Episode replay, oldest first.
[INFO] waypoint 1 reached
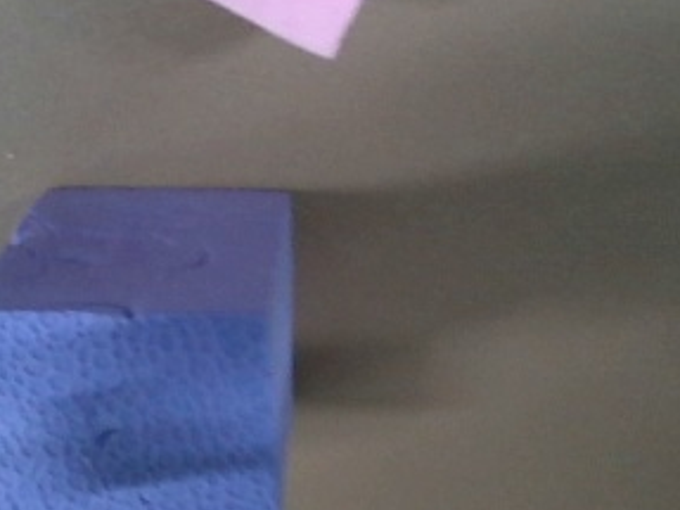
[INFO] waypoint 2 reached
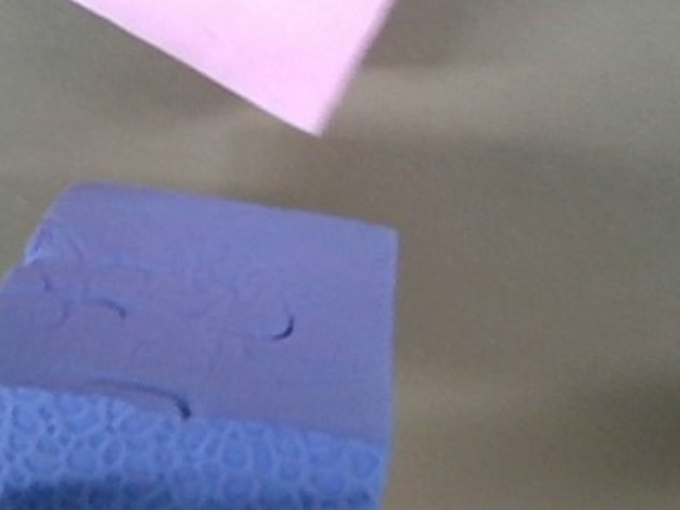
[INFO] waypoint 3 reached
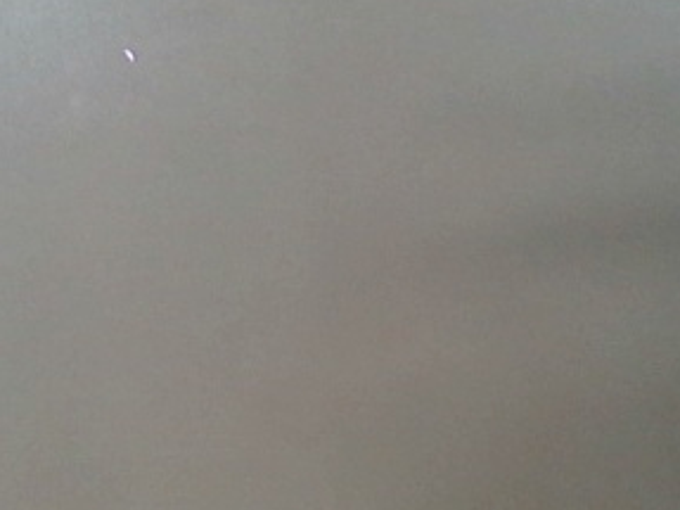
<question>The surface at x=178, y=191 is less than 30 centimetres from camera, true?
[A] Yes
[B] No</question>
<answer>B</answer>
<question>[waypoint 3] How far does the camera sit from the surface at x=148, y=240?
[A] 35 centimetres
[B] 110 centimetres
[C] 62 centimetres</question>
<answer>C</answer>
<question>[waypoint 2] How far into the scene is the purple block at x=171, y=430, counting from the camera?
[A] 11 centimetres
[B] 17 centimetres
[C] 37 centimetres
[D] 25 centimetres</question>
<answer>A</answer>
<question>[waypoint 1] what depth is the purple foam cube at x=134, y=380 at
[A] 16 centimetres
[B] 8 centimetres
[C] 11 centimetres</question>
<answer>A</answer>
